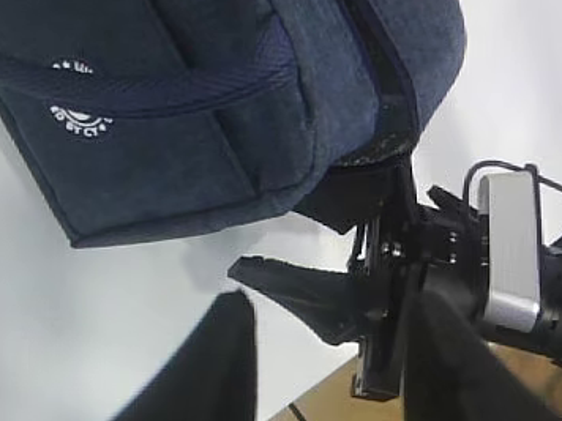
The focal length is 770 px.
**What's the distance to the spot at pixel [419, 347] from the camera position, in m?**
0.106 m

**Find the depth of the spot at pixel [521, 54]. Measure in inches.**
29.9 in

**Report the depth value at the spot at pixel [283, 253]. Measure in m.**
0.533 m

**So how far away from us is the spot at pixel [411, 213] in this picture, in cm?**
36.5 cm

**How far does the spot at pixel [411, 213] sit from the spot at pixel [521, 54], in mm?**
462 mm

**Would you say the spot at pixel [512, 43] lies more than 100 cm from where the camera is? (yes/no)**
No

